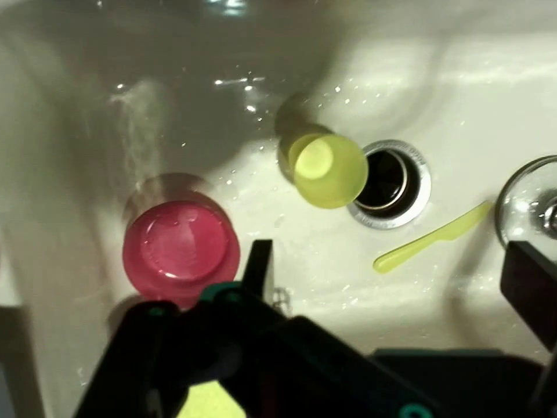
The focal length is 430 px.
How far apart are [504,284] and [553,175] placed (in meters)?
0.459

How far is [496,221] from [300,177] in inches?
11.24

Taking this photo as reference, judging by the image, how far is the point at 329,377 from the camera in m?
0.079

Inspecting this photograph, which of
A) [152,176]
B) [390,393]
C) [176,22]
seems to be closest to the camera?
[390,393]

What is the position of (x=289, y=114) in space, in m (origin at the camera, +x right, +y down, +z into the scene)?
(0.013, -0.107, 0.479)

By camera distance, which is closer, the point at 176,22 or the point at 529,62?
the point at 176,22

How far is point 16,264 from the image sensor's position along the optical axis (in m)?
0.333

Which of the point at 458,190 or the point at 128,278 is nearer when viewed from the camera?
the point at 128,278

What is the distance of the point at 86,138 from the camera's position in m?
0.458

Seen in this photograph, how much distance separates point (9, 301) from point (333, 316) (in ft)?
1.155

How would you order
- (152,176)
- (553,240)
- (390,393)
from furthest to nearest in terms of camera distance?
(553,240), (152,176), (390,393)

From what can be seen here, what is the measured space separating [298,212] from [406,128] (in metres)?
0.163

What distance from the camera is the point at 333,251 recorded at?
1.730 ft

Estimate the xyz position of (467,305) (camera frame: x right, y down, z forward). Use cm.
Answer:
(25.0, 12.8, 54.8)

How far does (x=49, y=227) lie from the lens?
385 mm

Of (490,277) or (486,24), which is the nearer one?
(486,24)

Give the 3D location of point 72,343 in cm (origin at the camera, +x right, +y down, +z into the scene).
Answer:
(-18.4, 12.1, 39.5)

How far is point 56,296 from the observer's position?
382mm

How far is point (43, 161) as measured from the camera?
389 millimetres

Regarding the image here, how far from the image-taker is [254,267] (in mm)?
135

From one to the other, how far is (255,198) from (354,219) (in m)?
0.124

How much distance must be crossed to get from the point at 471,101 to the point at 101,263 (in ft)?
1.516

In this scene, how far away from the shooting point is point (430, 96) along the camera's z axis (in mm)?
489
